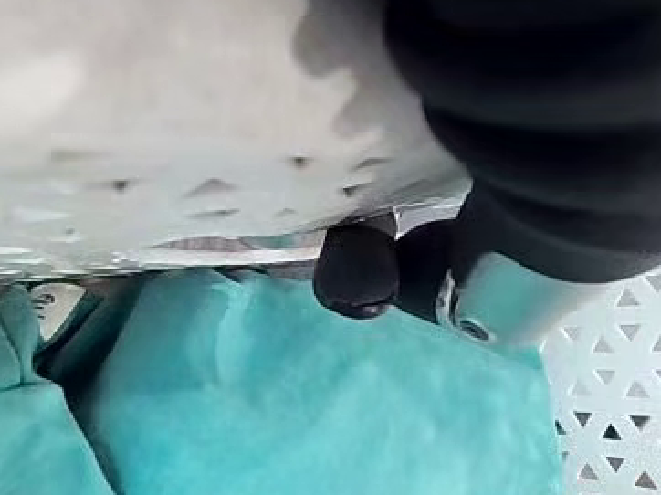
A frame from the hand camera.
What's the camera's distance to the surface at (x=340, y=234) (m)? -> 0.120 metres
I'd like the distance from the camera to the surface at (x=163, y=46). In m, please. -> 0.057 metres
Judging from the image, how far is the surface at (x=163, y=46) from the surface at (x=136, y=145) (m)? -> 0.015 metres
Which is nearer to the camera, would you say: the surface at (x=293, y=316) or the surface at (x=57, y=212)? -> the surface at (x=57, y=212)
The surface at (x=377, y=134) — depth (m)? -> 0.078 metres
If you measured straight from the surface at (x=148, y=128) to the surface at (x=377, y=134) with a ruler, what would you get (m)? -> 0.031 metres
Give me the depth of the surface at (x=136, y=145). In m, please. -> 0.067 metres
